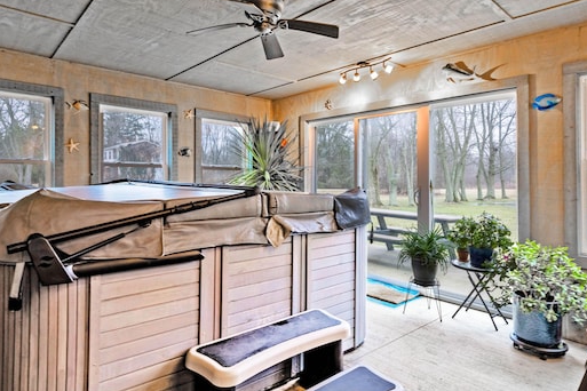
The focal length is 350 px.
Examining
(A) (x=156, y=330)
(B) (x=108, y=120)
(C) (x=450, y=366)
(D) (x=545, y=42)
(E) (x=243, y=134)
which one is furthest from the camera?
(E) (x=243, y=134)

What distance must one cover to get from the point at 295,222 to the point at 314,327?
0.64 m

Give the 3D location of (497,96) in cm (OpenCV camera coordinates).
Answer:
(209, -102, 362)

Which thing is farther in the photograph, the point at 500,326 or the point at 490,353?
the point at 500,326

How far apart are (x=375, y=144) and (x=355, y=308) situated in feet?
8.77

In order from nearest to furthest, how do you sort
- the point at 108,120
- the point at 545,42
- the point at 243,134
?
the point at 545,42
the point at 108,120
the point at 243,134

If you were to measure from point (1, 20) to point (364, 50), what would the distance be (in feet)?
11.0

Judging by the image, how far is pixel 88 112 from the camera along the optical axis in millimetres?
4255

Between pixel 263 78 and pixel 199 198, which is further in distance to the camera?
pixel 263 78

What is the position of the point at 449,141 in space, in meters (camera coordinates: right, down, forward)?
(1.81, -0.64, 4.10)

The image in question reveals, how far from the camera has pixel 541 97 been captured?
320cm

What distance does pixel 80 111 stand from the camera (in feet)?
13.8

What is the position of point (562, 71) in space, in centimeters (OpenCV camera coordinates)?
(236, -109, 309)

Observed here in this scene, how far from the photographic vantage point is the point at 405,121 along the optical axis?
4402 millimetres

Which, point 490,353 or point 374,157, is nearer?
point 490,353

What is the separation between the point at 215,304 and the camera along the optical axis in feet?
6.44

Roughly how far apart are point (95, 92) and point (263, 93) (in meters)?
2.39

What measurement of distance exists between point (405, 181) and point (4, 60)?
15.5 ft

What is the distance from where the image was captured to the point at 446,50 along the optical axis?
368cm

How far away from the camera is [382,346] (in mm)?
2889

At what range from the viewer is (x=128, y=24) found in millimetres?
3062

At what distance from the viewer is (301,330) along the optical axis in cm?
203

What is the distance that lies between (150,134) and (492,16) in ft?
13.8
